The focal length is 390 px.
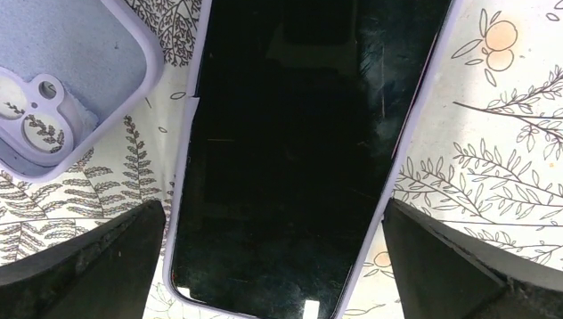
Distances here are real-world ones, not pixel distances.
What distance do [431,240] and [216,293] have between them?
3.55 inches

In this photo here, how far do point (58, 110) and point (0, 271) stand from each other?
75mm

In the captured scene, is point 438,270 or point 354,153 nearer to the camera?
point 438,270

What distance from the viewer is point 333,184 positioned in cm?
13.7

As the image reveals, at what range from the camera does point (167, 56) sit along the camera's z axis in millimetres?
134

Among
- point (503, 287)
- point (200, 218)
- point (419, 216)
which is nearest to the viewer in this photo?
point (503, 287)

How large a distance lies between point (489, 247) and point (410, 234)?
1.12 inches

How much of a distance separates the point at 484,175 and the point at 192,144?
0.109 m

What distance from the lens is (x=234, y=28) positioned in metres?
0.118

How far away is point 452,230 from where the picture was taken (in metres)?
0.110

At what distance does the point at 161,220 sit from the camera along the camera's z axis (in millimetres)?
148

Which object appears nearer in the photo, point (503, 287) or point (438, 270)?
point (503, 287)

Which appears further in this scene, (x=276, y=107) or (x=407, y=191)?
(x=407, y=191)

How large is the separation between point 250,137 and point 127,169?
0.178ft

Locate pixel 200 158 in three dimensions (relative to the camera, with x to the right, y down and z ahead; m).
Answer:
(-0.028, 0.000, 0.135)

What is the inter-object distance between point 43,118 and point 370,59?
0.392ft

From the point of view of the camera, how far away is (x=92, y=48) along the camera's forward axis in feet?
0.428

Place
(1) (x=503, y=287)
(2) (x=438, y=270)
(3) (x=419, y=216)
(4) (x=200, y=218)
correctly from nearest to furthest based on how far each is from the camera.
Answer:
1. (1) (x=503, y=287)
2. (2) (x=438, y=270)
3. (3) (x=419, y=216)
4. (4) (x=200, y=218)

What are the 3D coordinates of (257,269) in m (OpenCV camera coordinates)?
(-0.010, 0.043, 0.151)

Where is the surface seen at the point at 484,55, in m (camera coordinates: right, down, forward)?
(0.068, -0.035, 0.130)

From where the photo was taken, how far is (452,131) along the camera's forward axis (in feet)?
0.459

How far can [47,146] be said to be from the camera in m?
0.146

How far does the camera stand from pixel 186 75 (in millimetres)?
135
